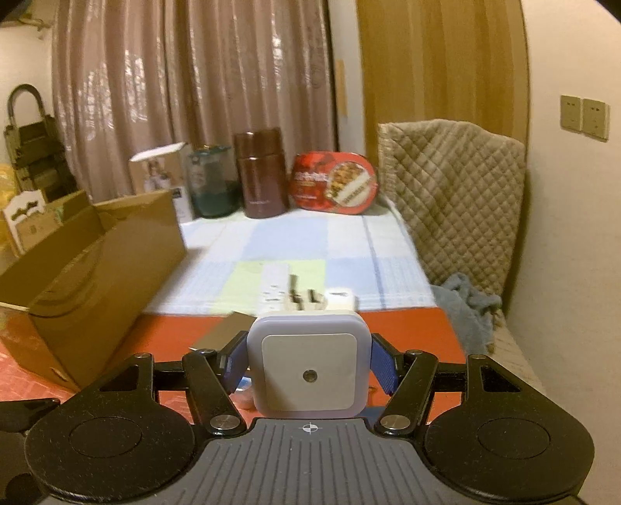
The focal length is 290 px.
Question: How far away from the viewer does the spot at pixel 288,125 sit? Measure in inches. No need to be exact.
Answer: 53in.

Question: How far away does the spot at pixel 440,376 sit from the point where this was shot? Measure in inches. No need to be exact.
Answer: 3in.

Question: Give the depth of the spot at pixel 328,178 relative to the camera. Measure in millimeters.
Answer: 603mm.

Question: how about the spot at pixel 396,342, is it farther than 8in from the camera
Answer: Yes.

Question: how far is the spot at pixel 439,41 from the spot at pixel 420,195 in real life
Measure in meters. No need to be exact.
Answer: 0.42m.

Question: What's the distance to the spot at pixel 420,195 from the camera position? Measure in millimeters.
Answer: 647mm.

